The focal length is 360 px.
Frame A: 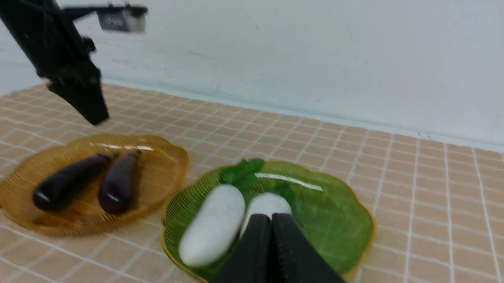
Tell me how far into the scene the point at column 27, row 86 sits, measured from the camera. 0.923 m
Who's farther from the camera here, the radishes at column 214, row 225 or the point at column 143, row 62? the point at column 143, row 62
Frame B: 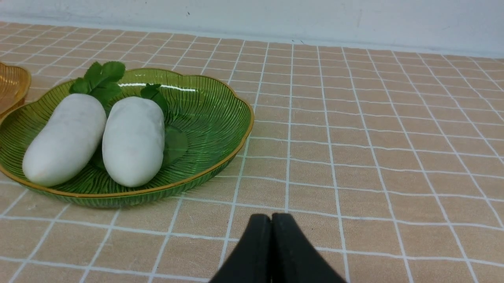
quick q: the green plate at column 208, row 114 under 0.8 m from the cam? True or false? true
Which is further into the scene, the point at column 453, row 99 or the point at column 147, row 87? the point at column 453, row 99
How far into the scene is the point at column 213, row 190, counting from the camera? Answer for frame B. 0.338 m
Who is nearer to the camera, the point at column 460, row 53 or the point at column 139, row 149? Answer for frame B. the point at column 139, row 149
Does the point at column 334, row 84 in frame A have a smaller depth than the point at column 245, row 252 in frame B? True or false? false
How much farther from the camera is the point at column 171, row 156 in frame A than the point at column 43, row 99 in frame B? 0.161 m
